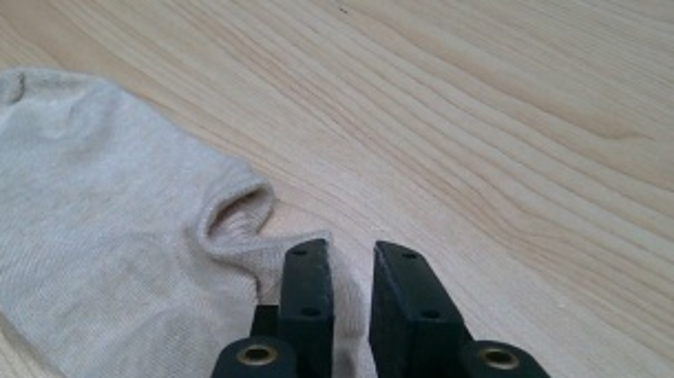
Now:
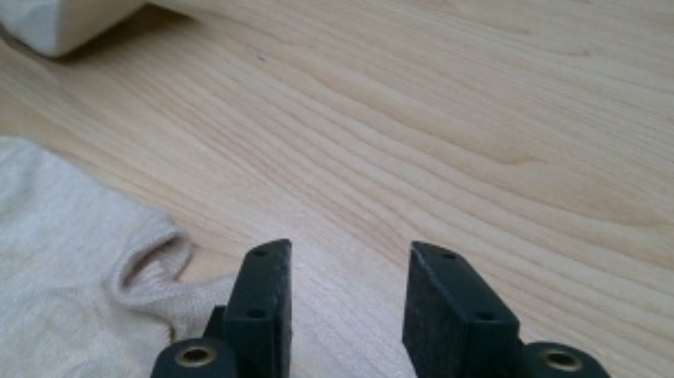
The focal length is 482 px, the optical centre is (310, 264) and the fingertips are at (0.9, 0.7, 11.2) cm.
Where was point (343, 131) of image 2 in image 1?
[431, 92]
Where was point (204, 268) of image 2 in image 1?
[285, 223]
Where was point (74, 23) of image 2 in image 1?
out of view
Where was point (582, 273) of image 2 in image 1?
out of view
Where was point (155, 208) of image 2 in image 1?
[236, 158]
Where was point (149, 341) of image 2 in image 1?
[234, 293]
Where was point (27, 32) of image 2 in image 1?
out of view
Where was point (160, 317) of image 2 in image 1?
[246, 269]
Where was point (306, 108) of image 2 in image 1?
[391, 66]
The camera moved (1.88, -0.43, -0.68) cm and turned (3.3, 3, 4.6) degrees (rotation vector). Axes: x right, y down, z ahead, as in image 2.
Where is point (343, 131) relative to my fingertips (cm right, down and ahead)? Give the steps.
In image 1: (431, 92)
Lens distortion: small
Corrected for the turn = (431, 92) rotated by (-3.3, -3, -4.6) degrees = (390, 117)
Shift in x = 390 - 343 = 47 px
Pixels from centre = 390 - 310 = 80 px
Depth = (focal length · move right - pixels from centre · move ahead) / shift = (482 · 1.88 - 80 · (-0.68)) / 47 = (906.16 - (-54.4)) / 47 = 960.56 / 47 = 20.4 cm
Right of the camera = (x - centre x) · depth / focal length = (343 - 310) · 20.4 / 482 = 1.4 cm
Down from the camera = (y - centre y) · depth / focal length = (131 - 264) · 20.4 / 482 = -5.6 cm
From the fingertips = (right, down, depth) - fingertips = (1.4, -5.6, 20.4) - (0.9, 0.7, 11.2) = (0.5, -6.3, 9.2) cm
Is that point where the fingertips would close? no
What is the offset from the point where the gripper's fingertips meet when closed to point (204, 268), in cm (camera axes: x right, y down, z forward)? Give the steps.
In image 1: (285, 223)
Lens distortion: small
Corrected for the turn = (285, 223) rotated by (-3.3, -3, -4.6) degrees = (258, 254)
Shift in x = 258 - 204 = 54 px
Pixels from centre = 258 - 310 = -52 px
Depth = (focal length · move right - pixels from centre · move ahead) / shift = (482 · 1.88 - (-52) · (-0.68)) / 54 = (906.16 - 35.36) / 54 = 870.8 / 54 = 16.1 cm
Right of the camera = (x - centre x) · depth / focal length = (204 - 310) · 16.1 / 482 = -3.5 cm
Down from the camera = (y - centre y) · depth / focal length = (268 - 264) · 16.1 / 482 = 0.1 cm
From the fingertips = (right, down, depth) - fingertips = (-3.5, 0.1, 16.1) - (0.9, 0.7, 11.2) = (-4.4, -0.6, 4.9) cm
Is that point where the fingertips would close? no
